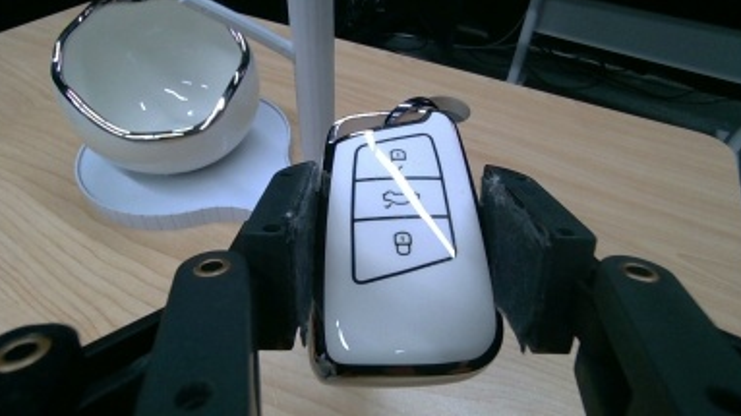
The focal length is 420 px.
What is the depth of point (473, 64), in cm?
189.2
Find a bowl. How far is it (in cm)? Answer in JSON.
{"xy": [155, 82], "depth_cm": 33.4}
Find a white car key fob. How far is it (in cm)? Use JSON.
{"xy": [407, 322], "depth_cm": 7.4}
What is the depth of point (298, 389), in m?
0.218
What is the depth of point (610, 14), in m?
1.400
